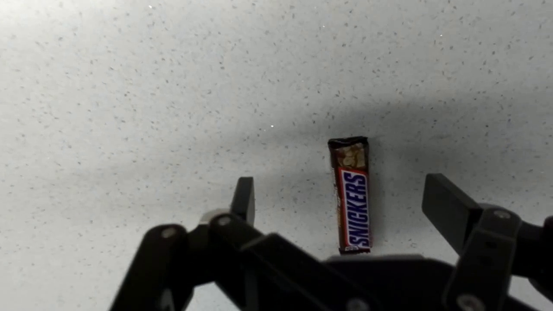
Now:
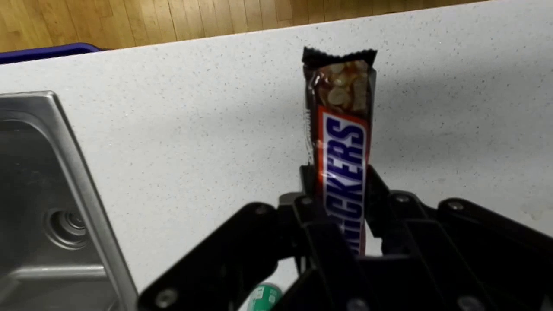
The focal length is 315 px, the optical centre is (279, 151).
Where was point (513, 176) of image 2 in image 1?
[539, 199]
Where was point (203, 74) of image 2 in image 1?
[51, 46]
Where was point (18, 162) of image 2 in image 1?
out of view
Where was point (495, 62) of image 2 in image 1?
[511, 22]
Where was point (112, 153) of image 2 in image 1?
out of view
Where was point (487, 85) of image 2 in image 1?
[499, 59]
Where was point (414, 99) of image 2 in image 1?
[391, 82]
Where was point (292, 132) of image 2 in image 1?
[205, 140]
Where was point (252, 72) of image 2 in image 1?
[131, 42]
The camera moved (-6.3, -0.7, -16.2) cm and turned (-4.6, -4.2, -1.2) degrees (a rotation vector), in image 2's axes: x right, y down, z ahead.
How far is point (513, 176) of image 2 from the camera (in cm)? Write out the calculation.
Match in image 1: (539, 199)
Lens distortion: small
Without the rotation = (539, 199) rotated by (4.6, 4.2, 1.2) degrees = (577, 182)
Disparity in x = 577 − 513 = 64 px
Pixels from centre = 577 − 279 = 298 px
Depth = (focal length × move right − pixels from centre × move ahead) / disparity = (315 × (-6.3) − 298 × (-16.2)) / 64 = (-1984.5 − (-4827.6)) / 64 = 2843.1 / 64 = 44.4 cm
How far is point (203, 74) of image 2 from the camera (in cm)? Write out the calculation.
Match in image 1: (51, 46)
Lens distortion: small
Without the rotation = (51, 46) rotated by (4.6, 4.2, 1.2) degrees = (81, 19)
Disparity in x = 81 − 203 = -122 px
Pixels from centre = 81 − 279 = -198 px
Depth = (focal length × move right − pixels from centre × move ahead) / disparity = (315 × (-6.3) − (-198) × (-16.2)) / (-122) = (-1984.5 − 3207.6) / (-122) = -5192.1 / (-122) = 42.6 cm
